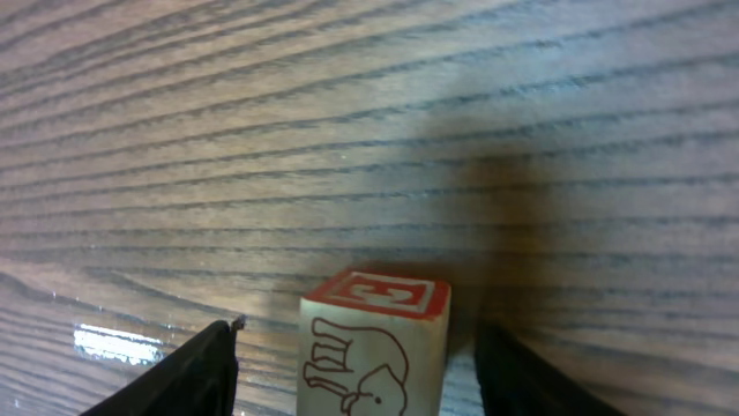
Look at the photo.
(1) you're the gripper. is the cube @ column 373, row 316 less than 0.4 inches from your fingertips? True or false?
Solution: false
